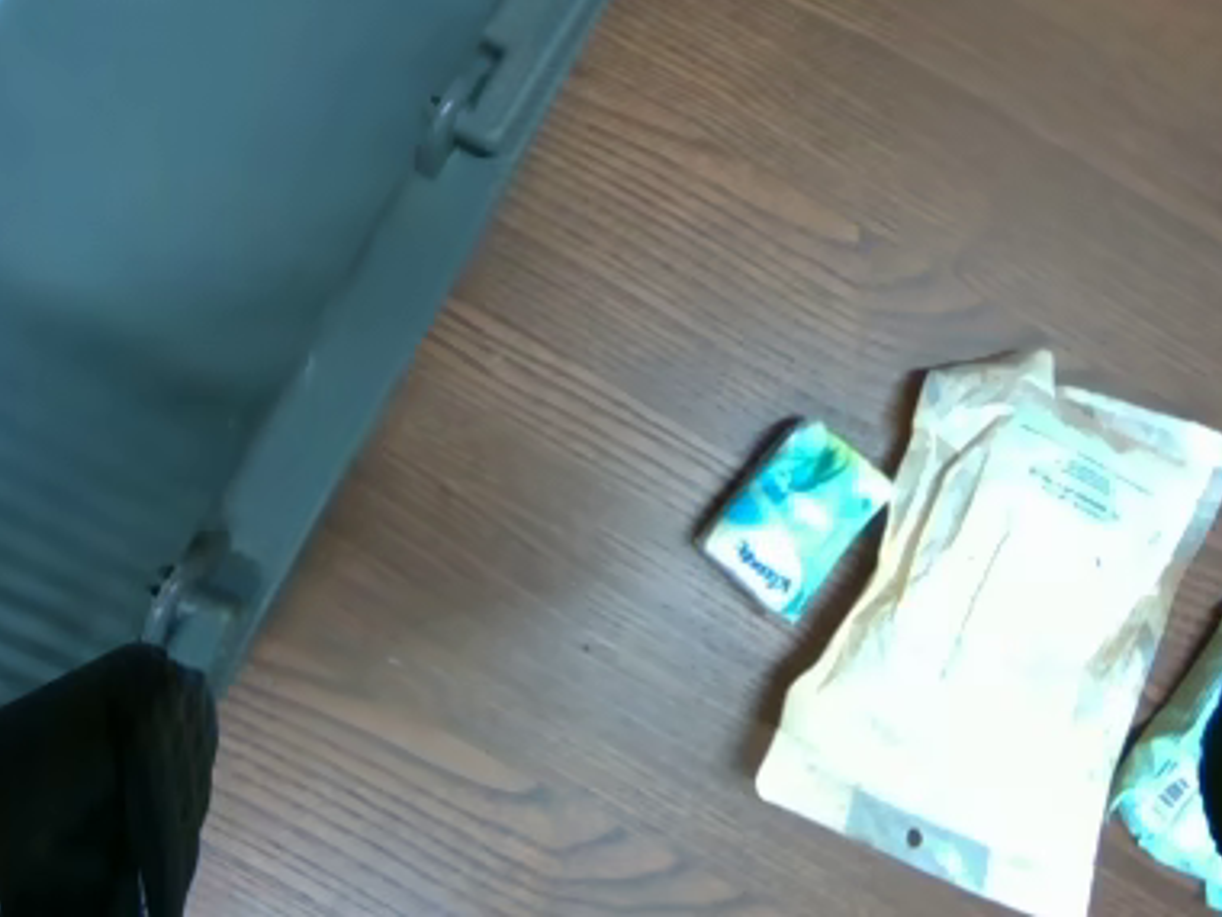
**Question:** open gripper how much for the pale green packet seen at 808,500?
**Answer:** about 4.8 cm

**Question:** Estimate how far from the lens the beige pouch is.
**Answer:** about 43.6 cm

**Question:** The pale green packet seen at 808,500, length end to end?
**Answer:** about 7.3 cm

